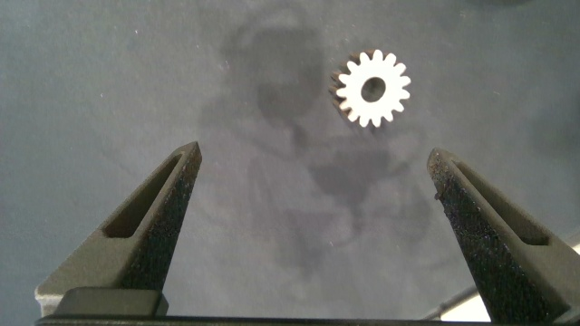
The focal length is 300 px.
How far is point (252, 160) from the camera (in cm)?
20.3
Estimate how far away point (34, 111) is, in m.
0.179
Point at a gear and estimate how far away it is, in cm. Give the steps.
Pixel: (369, 91)
Endpoints: (345, 113), (401, 62)
Apparent span = √((401 - 345)² + (113 - 62)²) = 76 px
Physical span ≈ 4.2 cm
Depth = focal length × physical span / apparent span = 300 × 4.2 / 76 = 16.6 cm
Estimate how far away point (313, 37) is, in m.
0.177
